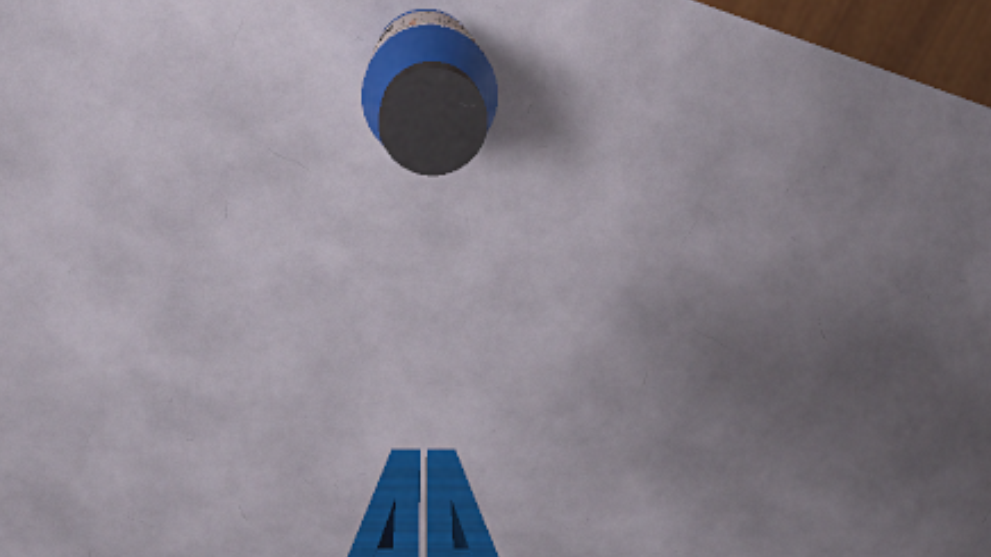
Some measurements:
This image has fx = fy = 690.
> Tell me which way, left or right, the TCP should go for the spot at [819, 430].
Right
> In a straight line, how far is the bottle from the fingertips?
About 10.9 centimetres
> Along the approach axis only, how far from the fingertips to the spot at [819, 430]?
About 22.0 centimetres
> In the image from the wrist camera, what shift lines the gripper up on the spot at [167, 519]?
Left 14.0 centimetres / down 22.4 centimetres
> The spot at [167, 519]: how far in front of the fingers, along the direction the hand points?
About 21.3 centimetres
